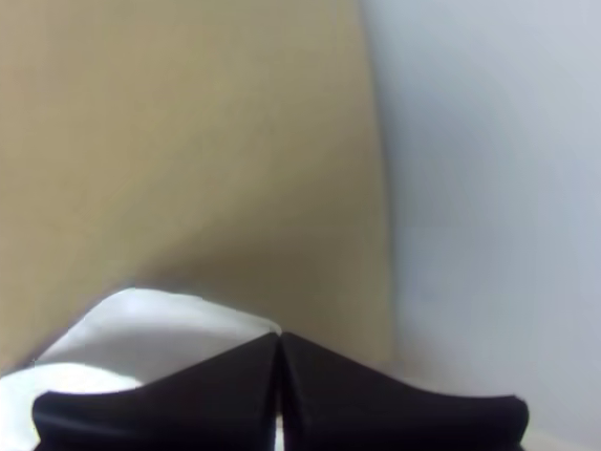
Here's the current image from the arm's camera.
### What's the distance from my viewpoint to the spot at pixel (x=479, y=284)? In inches, please.
About 26.3 inches.

### What's the distance from my viewpoint to the spot at pixel (x=476, y=22)? In inches, please.
About 14.1 inches.

### What's the distance from my viewpoint to the spot at pixel (x=300, y=150)? In inches, please.
About 10.1 inches.

### What's the distance from my viewpoint to the spot at pixel (x=498, y=164)? In inches, please.
About 18.7 inches.

